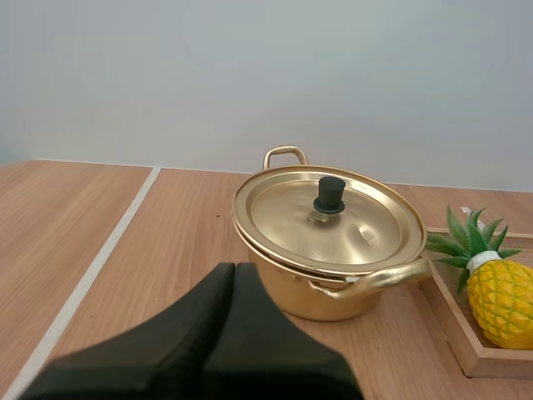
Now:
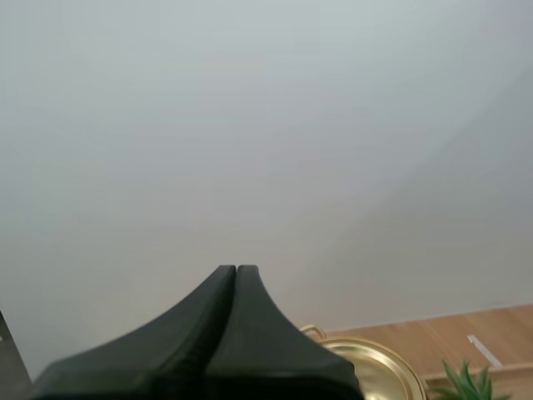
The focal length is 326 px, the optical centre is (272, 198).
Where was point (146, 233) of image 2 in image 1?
out of view
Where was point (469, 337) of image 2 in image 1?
[463, 208]
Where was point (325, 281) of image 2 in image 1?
[318, 112]
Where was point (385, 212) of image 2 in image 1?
[421, 30]
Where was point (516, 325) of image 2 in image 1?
[516, 207]
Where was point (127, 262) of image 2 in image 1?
[57, 24]
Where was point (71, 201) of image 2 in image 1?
out of view
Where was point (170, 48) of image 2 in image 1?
out of view
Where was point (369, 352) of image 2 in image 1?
[360, 186]
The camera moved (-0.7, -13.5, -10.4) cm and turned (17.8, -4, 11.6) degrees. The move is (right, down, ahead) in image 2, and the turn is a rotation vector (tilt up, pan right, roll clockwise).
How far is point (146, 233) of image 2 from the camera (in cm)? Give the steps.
Same point in image 1: out of view, so can't triangulate
Depth ≈ 52.7 cm
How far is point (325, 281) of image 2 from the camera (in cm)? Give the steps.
Same point in image 1: (318, 112)
Lens distortion: small
Corrected for the turn = (318, 112) rotated by (-17.8, 4, -11.6) degrees = (332, 205)
Shift in y = 205 − 281 = -76 px
Pixels from centre = 205 − 198 = 7 px
Depth = (focal length × move down − pixels from centre × move ahead) / shift = (326 × (-13.5) − 7 × (-10.4)) / (-76) = (-4401 − (-72.8)) / (-76) = -4328.2 / (-76) = 56.9 cm
